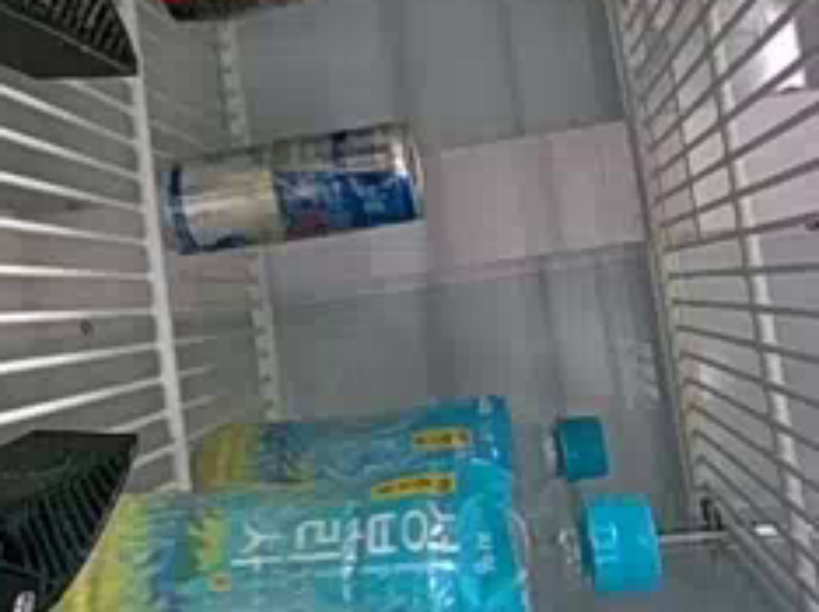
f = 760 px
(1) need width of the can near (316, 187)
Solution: Around 4.9 cm across.
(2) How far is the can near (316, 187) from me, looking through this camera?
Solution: I'd estimate 37.5 cm.
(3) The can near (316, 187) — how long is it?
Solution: My estimate is 12.9 cm.
